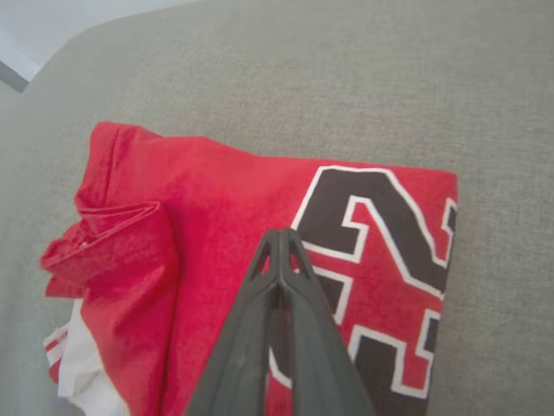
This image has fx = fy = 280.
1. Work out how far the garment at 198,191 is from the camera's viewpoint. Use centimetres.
roughly 14.3 cm
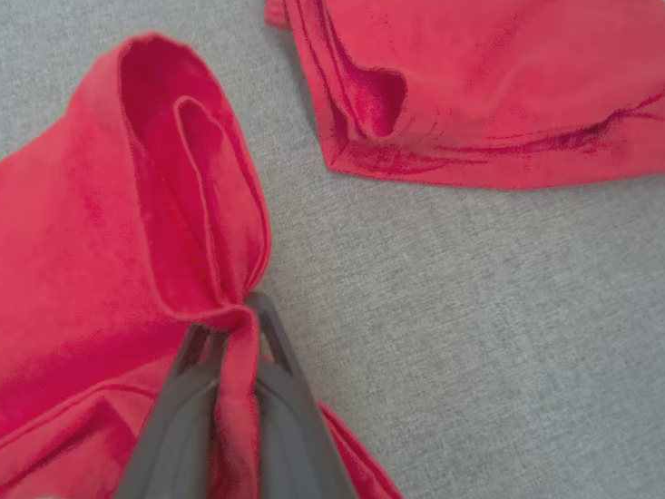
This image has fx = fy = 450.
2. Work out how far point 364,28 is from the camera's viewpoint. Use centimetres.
roughly 14.6 cm
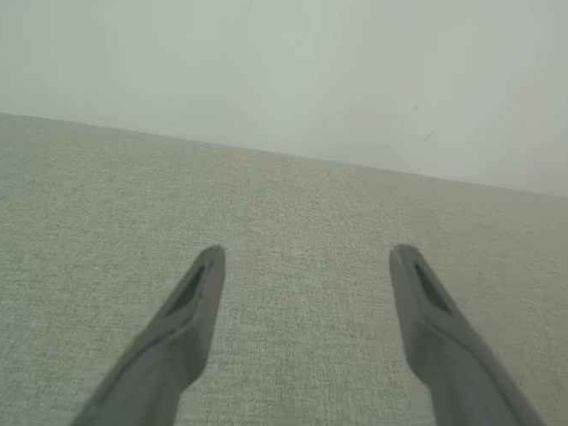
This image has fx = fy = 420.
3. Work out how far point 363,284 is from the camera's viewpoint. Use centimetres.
roughly 23.9 cm
